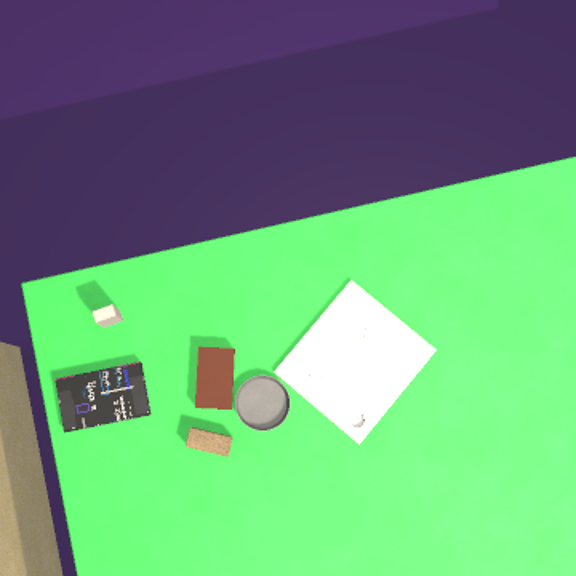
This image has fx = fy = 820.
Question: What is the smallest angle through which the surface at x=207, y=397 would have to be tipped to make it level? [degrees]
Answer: 0

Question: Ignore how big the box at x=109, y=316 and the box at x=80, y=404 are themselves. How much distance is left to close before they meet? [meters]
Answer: 0.060

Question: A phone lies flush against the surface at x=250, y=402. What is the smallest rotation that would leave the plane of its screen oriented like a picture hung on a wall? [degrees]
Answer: 90

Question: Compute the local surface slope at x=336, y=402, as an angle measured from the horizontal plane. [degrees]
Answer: 0

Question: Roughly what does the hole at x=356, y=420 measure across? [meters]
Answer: 0.021

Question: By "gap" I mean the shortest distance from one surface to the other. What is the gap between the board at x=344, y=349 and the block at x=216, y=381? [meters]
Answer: 0.057

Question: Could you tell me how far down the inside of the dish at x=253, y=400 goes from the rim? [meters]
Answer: 0.017

